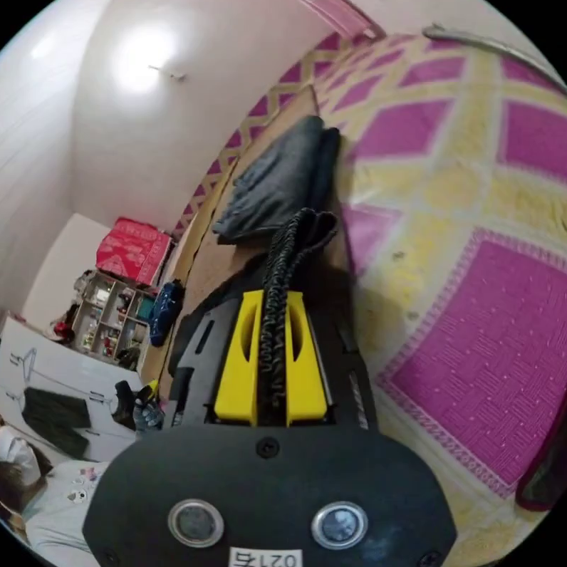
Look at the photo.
Question: How far back from the lens is the folded dark garment at pixel (x=279, y=187)? Measure in cm. Round it. Don't use digits.
Answer: Thirty-two centimetres

Question: Depth to the spot at pixel (x=315, y=188), please. Measure in cm. Round it. Don't use digits.
Answer: Thirty-one centimetres

Question: At what distance from the camera does the spot at pixel (x=209, y=273) appear? Measure in cm. Round it. Don't use digits.
Answer: Seventy centimetres

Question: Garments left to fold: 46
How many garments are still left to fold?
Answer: There are 46 garments left to fold.

Question: quick q: the spot at pixel (x=350, y=213) farther from cam than the spot at pixel (x=191, y=270)? Write 1 for yes and 0 for no.
Answer: 0

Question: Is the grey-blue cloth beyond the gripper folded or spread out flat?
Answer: The grey-blue cloth is folded.

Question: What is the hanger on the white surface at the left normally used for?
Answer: Hanging up clothes

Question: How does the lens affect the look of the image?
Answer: It gives a strongly curved fisheye view with dark corners around the edge.

